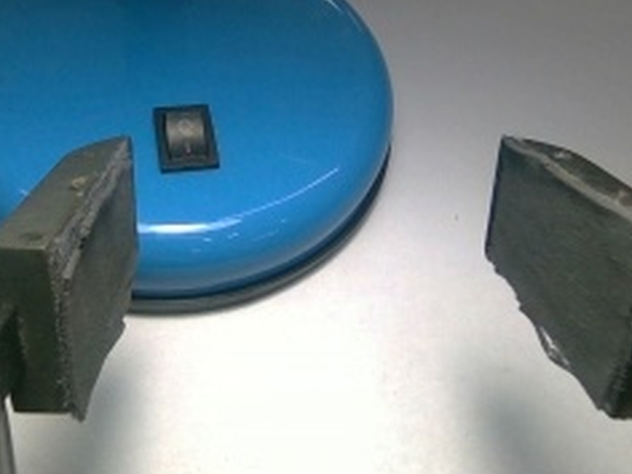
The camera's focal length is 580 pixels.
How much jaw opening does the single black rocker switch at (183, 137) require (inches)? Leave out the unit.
0.5
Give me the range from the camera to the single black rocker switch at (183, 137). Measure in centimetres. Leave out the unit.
15.1
